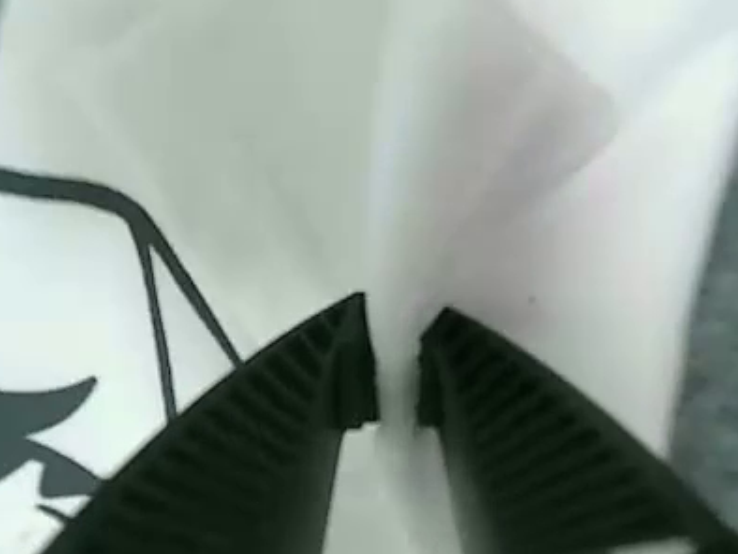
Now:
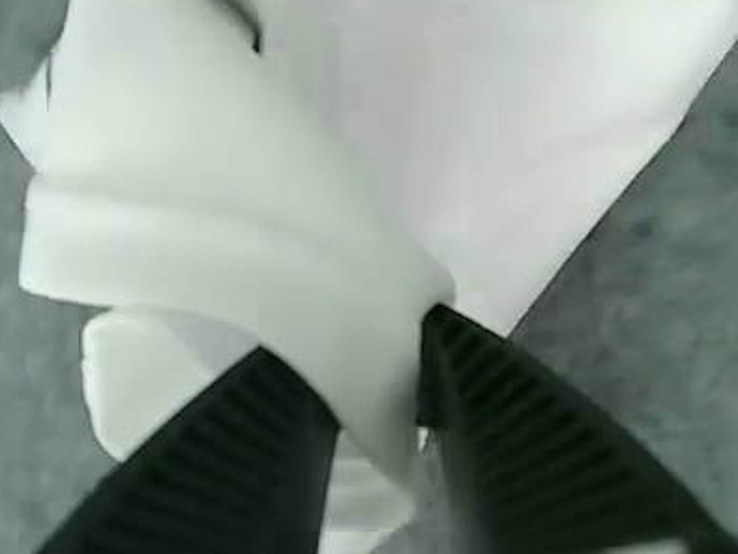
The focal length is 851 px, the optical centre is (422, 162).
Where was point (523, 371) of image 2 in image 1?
on the gripper
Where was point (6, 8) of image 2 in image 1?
out of view
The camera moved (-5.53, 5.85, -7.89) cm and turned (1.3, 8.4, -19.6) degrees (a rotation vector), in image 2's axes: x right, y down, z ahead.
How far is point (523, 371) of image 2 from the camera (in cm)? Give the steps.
In image 1: it moves with the camera, so can't triangulate
Depth ~ 11.3 cm
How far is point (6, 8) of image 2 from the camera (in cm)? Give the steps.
In image 1: out of view, so can't triangulate
Depth ~ 20.8 cm
